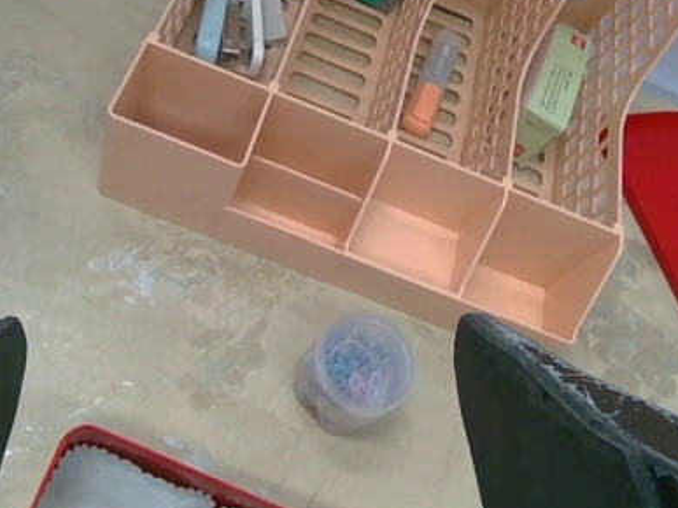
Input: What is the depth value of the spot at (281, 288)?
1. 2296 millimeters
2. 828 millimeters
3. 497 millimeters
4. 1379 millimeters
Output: 3. 497 millimeters
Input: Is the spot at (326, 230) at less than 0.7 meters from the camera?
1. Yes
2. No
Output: 1. Yes
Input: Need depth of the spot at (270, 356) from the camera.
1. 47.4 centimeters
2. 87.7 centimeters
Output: 1. 47.4 centimeters
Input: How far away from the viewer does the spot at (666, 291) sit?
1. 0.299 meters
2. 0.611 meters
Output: 2. 0.611 meters
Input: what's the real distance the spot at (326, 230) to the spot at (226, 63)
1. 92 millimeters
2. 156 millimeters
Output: 2. 156 millimeters
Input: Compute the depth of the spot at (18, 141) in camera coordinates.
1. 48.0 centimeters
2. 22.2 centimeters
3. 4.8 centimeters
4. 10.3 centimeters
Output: 1. 48.0 centimeters
